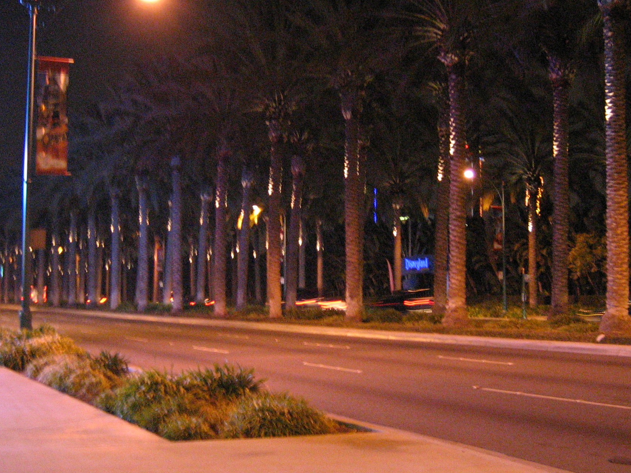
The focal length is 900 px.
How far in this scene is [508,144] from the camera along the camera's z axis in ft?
164

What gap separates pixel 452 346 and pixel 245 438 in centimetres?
1792

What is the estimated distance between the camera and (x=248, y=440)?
32.7 ft

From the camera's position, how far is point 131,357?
77.9ft

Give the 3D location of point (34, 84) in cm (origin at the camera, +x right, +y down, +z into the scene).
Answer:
(-616, -333, 1978)

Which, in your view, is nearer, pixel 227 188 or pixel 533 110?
pixel 533 110

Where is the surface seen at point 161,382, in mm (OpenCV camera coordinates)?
(-2117, 1998, 12382)

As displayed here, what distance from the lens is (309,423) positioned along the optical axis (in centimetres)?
1065

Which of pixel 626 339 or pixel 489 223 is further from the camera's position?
pixel 489 223

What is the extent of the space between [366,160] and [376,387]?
31037 millimetres

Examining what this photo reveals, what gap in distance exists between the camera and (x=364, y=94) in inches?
1504

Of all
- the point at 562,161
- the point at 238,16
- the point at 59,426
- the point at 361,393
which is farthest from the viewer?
the point at 238,16

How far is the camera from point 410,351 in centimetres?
2521

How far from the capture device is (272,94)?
42.1 meters

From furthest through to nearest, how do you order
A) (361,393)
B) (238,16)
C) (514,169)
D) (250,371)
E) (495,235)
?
1. (495,235)
2. (514,169)
3. (238,16)
4. (361,393)
5. (250,371)

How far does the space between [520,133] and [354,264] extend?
13.7 metres

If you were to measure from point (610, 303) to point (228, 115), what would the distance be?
25.4 m

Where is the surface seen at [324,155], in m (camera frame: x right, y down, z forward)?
(0.52, -4.70, 52.16)

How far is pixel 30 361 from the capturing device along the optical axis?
17.7 metres

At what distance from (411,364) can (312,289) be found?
5752cm

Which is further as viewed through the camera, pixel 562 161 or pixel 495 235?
pixel 495 235

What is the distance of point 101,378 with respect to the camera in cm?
1415

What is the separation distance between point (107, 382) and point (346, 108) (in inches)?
1007
